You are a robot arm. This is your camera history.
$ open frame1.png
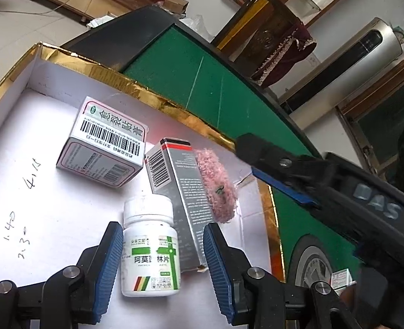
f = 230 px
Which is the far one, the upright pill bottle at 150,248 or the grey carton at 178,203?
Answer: the grey carton
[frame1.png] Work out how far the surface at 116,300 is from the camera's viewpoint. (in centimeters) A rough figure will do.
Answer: around 11 centimetres
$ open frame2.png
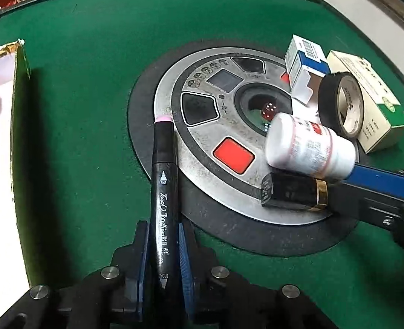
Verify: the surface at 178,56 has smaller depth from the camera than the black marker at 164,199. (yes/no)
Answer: no
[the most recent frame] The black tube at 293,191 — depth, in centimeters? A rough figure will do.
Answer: around 13 centimetres
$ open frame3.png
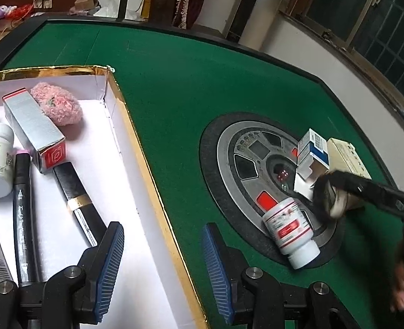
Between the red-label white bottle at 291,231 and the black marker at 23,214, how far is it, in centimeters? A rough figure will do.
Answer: around 21 centimetres
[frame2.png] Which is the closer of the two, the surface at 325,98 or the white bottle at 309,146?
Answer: the white bottle at 309,146
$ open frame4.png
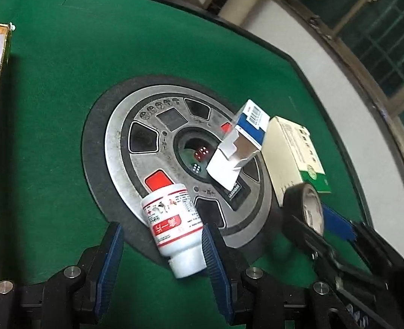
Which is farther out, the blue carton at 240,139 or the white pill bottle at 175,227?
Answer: the blue carton
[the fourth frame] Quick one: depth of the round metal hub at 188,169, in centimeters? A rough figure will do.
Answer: around 22 centimetres
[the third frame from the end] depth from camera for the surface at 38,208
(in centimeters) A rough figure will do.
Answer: around 12 centimetres
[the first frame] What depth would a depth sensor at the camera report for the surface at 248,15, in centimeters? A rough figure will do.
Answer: around 157 centimetres
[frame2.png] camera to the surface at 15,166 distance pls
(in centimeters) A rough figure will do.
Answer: around 9 centimetres
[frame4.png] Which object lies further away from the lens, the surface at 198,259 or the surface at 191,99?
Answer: the surface at 191,99
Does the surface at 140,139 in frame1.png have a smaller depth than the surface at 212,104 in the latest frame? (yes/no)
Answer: yes
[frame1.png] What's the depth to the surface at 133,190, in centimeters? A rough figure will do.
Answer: around 16 centimetres
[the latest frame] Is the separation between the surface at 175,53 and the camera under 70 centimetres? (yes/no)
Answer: yes
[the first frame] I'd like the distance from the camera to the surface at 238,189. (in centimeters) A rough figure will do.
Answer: around 25 centimetres
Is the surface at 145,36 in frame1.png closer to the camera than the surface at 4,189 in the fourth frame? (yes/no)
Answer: no
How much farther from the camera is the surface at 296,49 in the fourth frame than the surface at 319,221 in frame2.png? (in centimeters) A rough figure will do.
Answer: 128 centimetres
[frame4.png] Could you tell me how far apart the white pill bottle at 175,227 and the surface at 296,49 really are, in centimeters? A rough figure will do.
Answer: around 170 centimetres
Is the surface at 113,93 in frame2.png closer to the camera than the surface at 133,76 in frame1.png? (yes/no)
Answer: yes
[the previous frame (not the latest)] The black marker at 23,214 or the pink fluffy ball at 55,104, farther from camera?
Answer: the pink fluffy ball
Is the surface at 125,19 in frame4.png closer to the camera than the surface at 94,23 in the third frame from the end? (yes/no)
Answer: no
